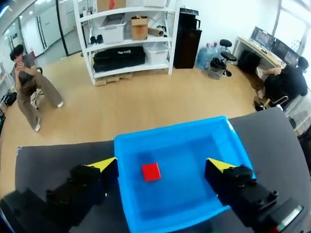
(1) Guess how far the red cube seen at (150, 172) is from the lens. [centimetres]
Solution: 19.5 centimetres
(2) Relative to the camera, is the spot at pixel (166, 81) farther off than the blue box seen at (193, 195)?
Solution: yes
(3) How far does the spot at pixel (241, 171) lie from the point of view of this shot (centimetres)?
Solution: 6.3 centimetres
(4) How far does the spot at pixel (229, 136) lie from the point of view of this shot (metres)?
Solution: 0.211 metres
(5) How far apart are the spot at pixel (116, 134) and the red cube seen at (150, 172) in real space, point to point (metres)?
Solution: 0.971 metres
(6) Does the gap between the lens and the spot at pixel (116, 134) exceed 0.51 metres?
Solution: yes
